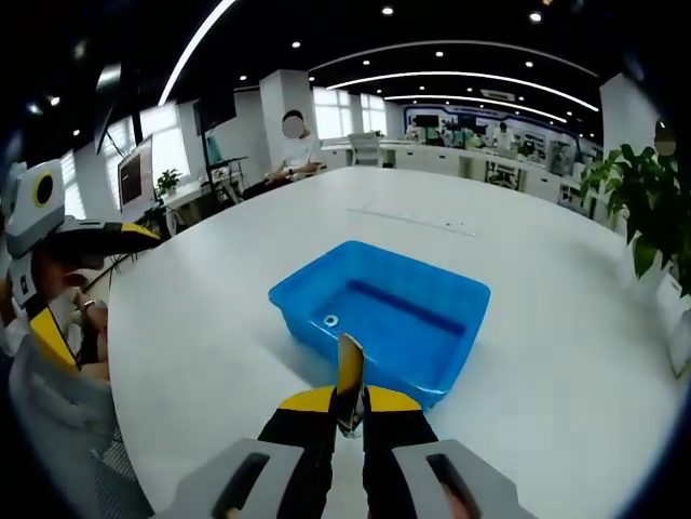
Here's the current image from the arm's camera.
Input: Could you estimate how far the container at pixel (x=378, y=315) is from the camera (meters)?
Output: 0.232 m
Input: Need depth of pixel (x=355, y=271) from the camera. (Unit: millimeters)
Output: 272 mm
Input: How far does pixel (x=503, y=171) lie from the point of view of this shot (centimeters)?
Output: 339.4 cm
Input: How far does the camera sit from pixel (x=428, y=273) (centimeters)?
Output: 21.2 cm
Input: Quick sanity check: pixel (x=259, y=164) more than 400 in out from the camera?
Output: nope
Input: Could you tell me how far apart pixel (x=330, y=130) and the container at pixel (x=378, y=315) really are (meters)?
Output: 5.582 m
